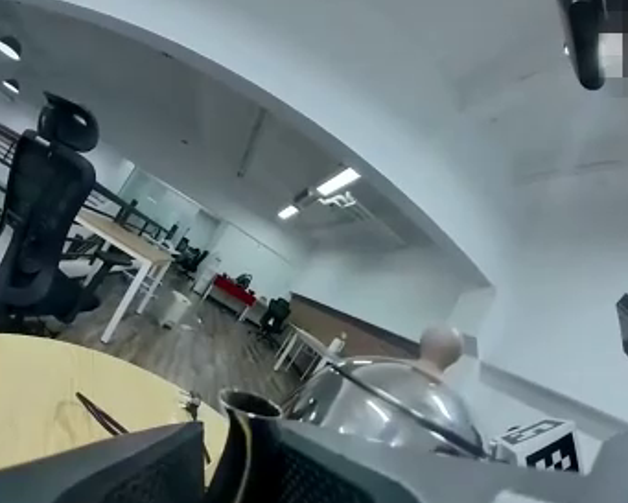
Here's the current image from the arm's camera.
> Please compute the straight-line distance between pixel (290, 115) and the black office chair at pixel (46, 231).
A: 0.93 m
B: 1.76 m
B
> Please compute the straight-line distance between pixel (271, 269) and pixel (4, 386).
A: 5.36 m
B: 2.78 m
A
> Please compute the straight-line distance between pixel (472, 196) and pixel (273, 282).
A: 3.85 m
B: 0.80 m
C: 1.75 m
A
> Please compute the straight-line distance between pixel (212, 367) and pixel (255, 72).
A: 4.25 m
B: 2.71 m
B
